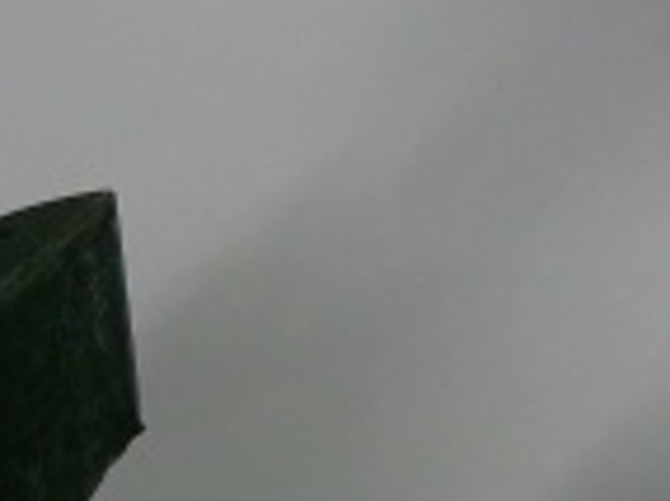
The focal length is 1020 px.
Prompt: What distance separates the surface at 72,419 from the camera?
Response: About 0.083m

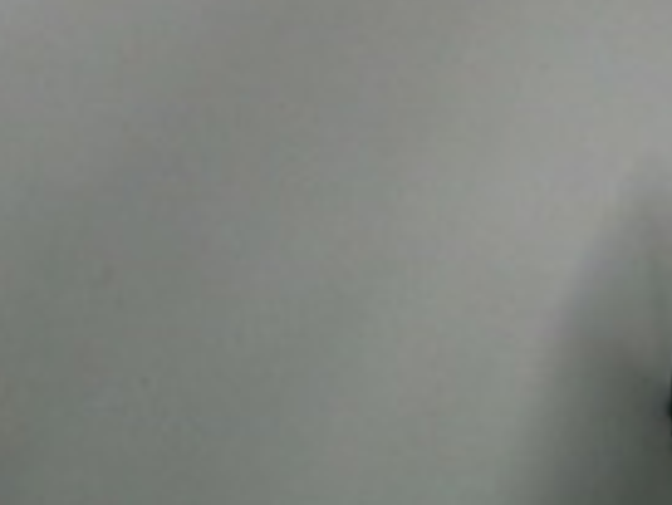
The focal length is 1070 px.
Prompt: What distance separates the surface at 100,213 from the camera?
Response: About 0.102m

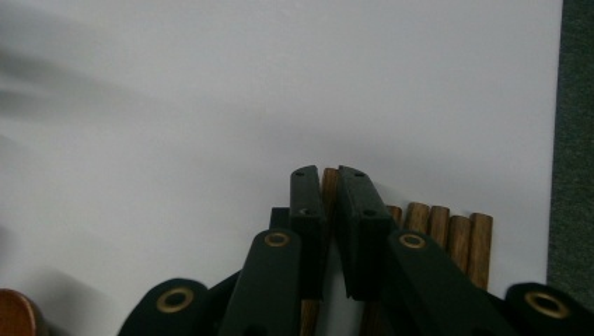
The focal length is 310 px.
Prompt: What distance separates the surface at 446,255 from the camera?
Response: About 0.063m

